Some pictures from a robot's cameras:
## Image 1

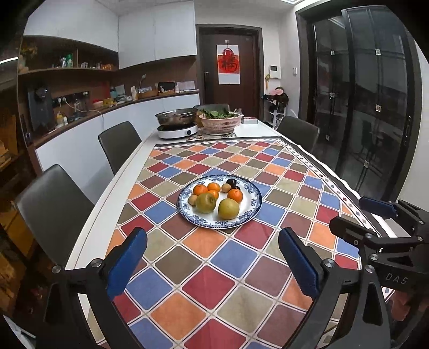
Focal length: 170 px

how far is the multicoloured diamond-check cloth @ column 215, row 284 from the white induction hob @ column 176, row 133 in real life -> 80.2 cm
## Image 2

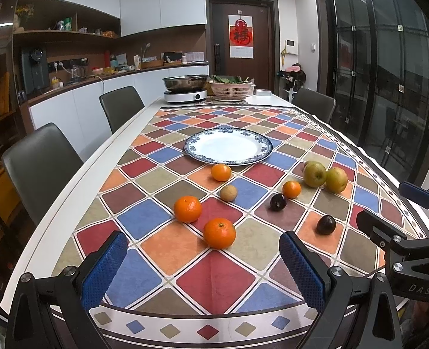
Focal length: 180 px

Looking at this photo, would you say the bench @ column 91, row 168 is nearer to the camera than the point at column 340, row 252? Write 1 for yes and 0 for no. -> 0
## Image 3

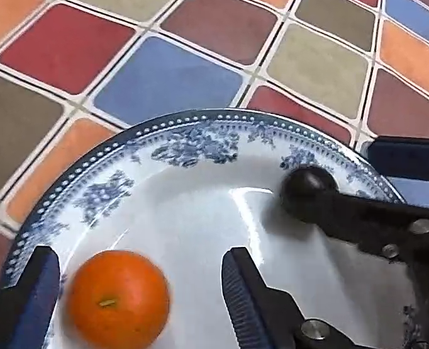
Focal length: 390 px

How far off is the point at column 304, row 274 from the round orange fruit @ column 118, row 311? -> 9.4 cm
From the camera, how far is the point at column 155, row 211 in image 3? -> 17.8 cm
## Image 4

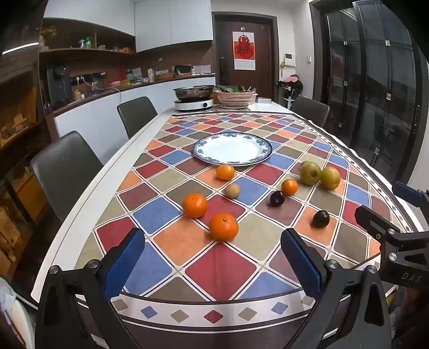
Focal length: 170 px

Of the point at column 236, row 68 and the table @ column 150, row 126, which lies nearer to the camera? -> the table @ column 150, row 126
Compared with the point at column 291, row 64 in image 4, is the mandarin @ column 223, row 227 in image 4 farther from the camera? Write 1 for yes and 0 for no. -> 0
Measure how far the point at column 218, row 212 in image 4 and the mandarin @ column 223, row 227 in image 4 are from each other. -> 6.1 cm
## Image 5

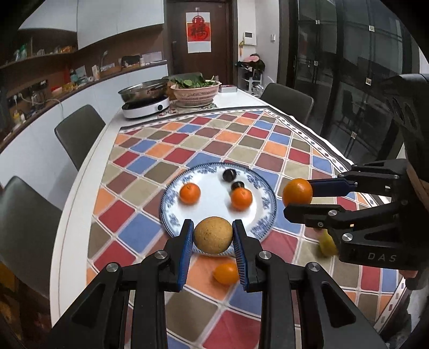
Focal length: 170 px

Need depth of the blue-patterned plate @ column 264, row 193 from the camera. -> 31.7 cm
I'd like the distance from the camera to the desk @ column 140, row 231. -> 27.3 cm
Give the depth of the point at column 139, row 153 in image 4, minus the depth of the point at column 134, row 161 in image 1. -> -21.5 cm
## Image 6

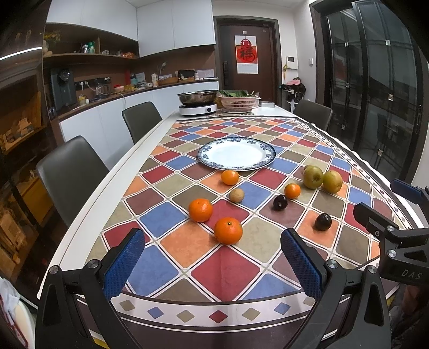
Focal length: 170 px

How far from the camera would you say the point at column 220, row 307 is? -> 15.3 cm
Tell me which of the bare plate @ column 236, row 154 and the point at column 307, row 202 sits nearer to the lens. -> the point at column 307, row 202
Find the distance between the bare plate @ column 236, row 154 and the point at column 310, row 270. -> 42.3 cm
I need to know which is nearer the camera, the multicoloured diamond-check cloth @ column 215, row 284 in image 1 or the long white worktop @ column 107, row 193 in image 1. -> the multicoloured diamond-check cloth
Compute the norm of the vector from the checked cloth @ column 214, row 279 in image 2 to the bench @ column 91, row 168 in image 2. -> 40.9 cm
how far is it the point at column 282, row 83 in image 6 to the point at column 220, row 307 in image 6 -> 270.0 cm
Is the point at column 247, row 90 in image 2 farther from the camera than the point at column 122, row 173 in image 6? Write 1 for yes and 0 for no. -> 1
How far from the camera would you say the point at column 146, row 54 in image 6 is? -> 154.8 cm
